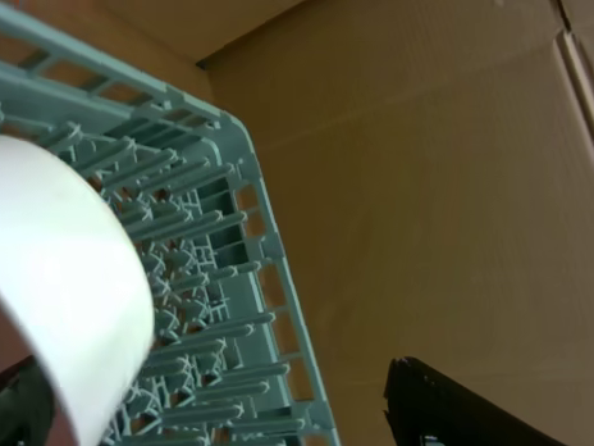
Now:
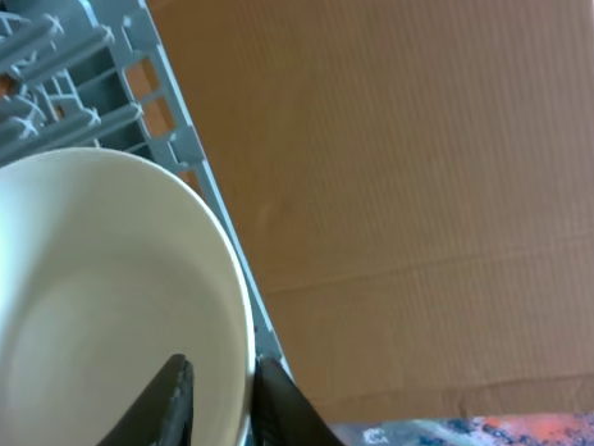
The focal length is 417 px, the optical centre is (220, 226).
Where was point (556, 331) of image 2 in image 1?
out of view
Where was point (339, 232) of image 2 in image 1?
[393, 337]
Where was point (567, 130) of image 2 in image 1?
[593, 264]
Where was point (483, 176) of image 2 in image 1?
[520, 298]
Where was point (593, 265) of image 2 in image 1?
out of view
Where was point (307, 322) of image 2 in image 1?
[362, 421]
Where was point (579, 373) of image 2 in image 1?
out of view
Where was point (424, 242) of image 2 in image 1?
[471, 354]
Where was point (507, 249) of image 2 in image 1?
[552, 368]
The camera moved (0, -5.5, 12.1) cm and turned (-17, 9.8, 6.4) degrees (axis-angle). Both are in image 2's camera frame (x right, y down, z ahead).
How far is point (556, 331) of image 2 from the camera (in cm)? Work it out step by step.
Match in image 1: out of view, so can't triangulate
Estimated depth: about 45.1 cm
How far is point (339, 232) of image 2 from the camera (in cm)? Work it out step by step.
Match in image 1: (393, 337)
Lens distortion: small
Without the rotation = (393, 337) rotated by (17, -9.8, -6.4) degrees = (314, 194)
Parallax in y = 194 - 232 = -38 px
Pixels from centre = 194 - 226 = -32 px
Depth = (focal length * move down - pixels from centre * move ahead) / parallax = (417 * (-5.5) - (-32) * 12.1) / (-38) = (-2293.5 - (-387.2)) / (-38) = -1906.3 / (-38) = 50.2 cm
